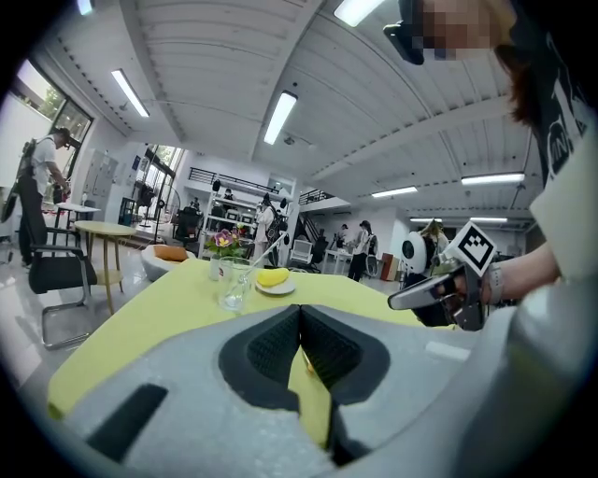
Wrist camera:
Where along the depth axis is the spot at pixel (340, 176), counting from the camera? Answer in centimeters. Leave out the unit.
382.4
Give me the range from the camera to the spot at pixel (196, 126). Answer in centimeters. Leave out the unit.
224.8
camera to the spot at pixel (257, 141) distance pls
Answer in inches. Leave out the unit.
110.8
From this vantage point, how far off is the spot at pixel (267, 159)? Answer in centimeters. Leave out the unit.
359.7
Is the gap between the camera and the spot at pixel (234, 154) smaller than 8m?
yep
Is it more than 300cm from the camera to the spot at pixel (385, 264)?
yep
